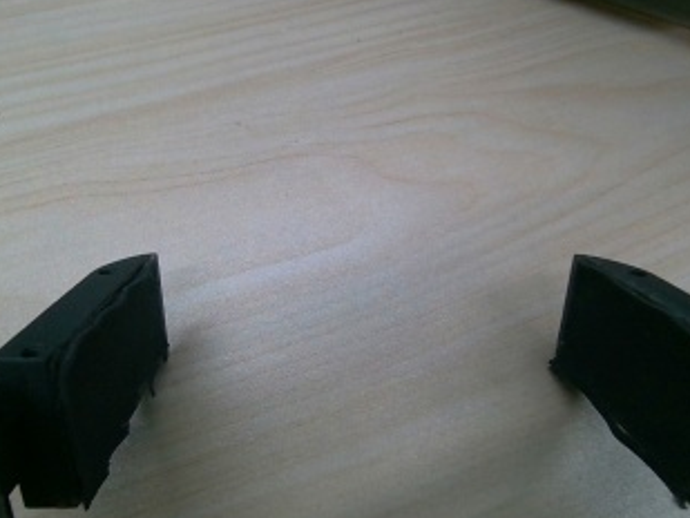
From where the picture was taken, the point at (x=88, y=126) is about 13.0 centimeters away.
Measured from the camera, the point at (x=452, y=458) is 9.4 centimeters away.
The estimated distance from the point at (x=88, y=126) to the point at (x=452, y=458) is 12.4 centimeters.
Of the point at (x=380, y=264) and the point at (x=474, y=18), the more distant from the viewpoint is the point at (x=474, y=18).
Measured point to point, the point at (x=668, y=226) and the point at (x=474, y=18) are 8.5 centimeters apart.
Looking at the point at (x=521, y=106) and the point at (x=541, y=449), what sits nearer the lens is the point at (x=541, y=449).
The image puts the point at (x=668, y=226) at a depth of 12.1 centimeters.
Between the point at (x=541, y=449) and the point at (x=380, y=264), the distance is 5.0 centimeters.
